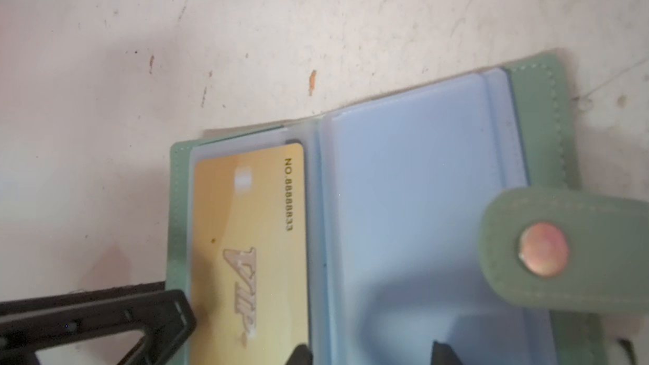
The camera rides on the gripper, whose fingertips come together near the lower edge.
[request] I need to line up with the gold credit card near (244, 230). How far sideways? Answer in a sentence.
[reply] That's 0.045 m left.
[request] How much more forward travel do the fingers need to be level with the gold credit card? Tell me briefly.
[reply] The gold credit card: 0.048 m.
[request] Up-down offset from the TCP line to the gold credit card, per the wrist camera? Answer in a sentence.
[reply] It's 0.005 m up.
